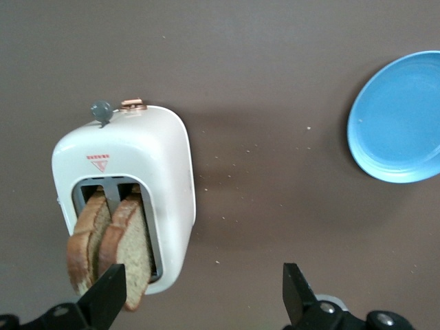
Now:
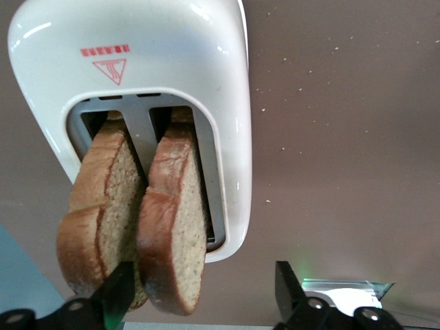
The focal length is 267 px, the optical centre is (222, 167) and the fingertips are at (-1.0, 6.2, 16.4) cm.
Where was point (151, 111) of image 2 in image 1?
[119, 186]
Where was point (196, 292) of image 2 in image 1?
[136, 300]
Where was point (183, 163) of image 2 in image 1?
[131, 212]
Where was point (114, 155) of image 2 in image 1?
[99, 207]
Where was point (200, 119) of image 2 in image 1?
[143, 190]
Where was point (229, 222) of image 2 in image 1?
[163, 257]
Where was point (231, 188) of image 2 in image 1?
[162, 231]
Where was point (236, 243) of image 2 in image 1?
[171, 278]
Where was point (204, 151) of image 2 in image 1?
[146, 208]
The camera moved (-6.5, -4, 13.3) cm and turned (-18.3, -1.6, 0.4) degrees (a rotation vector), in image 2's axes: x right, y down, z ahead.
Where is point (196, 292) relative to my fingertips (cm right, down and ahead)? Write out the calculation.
Match in image 1: (136, 300)
Lens distortion: small
With the camera's turn undone = (136, 300) rotated by (18.3, 1.6, -0.4) degrees = (153, 205)
Parallax in y = 205 - 292 = -87 px
Pixels from centre = 205 - 167 = 38 px
Depth = (focal length * move down - pixels from centre * move ahead) / parallax = (267 * (-4) - 38 * 13.3) / (-87) = (-1068 - 505.4) / (-87) = -1573.4 / (-87) = 18.1 cm
Right of the camera = (x - centre x) * depth / focal length = (196 - 222) * 18.1 / 267 = -1.8 cm
Down from the camera = (y - centre y) * depth / focal length = (292 - 167) * 18.1 / 267 = 8.5 cm
From the fingertips = (right, down, depth) - fingertips = (-1.8, 8.5, 18.1) - (-1.0, 6.2, 16.4) = (-0.8, 2.3, 1.7) cm
Between the fingers? no
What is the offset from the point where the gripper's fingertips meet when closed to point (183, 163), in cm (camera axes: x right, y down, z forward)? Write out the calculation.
Match in image 1: (131, 212)
Lens distortion: small
With the camera's turn undone = (131, 212) rotated by (18.3, 1.6, -0.4) degrees = (140, 127)
Parallax in x = 140 - 183 = -43 px
Pixels from centre = 140 - 222 = -82 px
Depth = (focal length * move right - pixels from centre * move ahead) / parallax = (267 * (-6.5) - (-82) * 13.3) / (-43) = (-1735.5 - (-1090.6)) / (-43) = -644.9 / (-43) = 15.0 cm
Right of the camera = (x - centre x) * depth / focal length = (183 - 222) * 15.0 / 267 = -2.2 cm
Down from the camera = (y - centre y) * depth / focal length = (163 - 167) * 15.0 / 267 = -0.2 cm
From the fingertips = (right, down, depth) - fingertips = (-2.2, -0.2, 15.0) - (-1.0, 6.2, 16.4) = (-1.2, -6.4, -1.4) cm
Between the fingers? no
